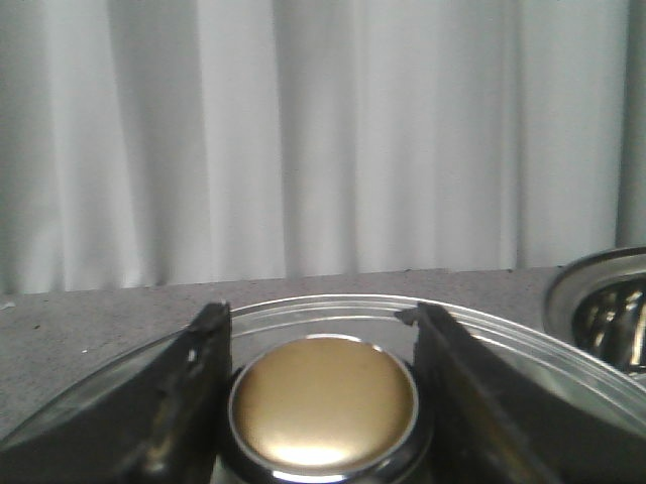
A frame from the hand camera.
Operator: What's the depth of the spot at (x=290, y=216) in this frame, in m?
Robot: 0.637 metres
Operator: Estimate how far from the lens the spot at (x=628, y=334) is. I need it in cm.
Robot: 34.3 centimetres
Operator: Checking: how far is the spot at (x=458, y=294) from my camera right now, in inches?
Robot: 23.4 inches
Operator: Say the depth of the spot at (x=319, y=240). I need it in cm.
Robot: 65.5 centimetres
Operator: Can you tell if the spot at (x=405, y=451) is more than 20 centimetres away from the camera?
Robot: no
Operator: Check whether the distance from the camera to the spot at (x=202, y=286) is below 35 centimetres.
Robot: no
